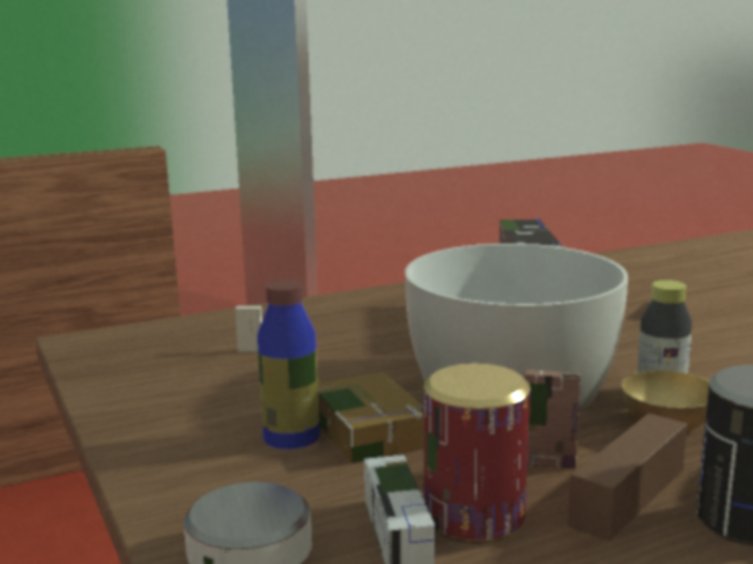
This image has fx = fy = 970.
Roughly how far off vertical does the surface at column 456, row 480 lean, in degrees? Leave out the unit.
0
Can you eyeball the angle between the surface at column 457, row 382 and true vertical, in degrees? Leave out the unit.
90
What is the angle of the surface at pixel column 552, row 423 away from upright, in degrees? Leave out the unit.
0
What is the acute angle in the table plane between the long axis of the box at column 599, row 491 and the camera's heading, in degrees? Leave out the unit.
39
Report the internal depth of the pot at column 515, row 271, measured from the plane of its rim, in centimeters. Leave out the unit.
11
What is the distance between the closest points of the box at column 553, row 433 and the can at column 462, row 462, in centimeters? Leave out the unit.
6
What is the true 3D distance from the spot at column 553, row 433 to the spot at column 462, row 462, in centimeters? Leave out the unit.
14
